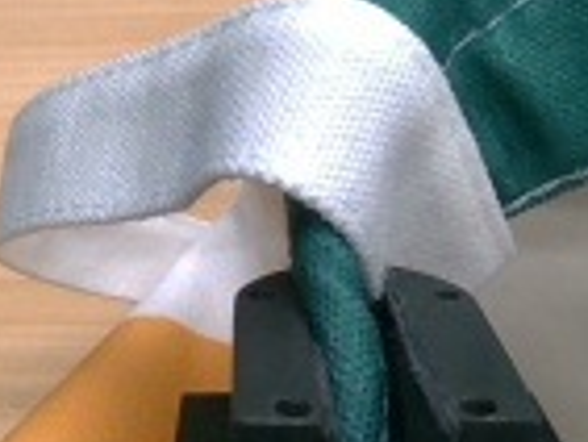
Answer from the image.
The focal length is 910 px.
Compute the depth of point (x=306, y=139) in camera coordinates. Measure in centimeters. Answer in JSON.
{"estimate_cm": 9.6}
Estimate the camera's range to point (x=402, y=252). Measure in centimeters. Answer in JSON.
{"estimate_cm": 10.4}
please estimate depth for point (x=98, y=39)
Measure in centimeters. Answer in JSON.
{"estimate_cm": 33.0}
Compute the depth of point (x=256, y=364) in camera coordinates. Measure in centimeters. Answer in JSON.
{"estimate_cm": 8.6}
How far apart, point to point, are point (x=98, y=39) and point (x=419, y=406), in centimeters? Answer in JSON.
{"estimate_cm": 27.4}
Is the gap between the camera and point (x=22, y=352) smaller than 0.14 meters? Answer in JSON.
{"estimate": false}
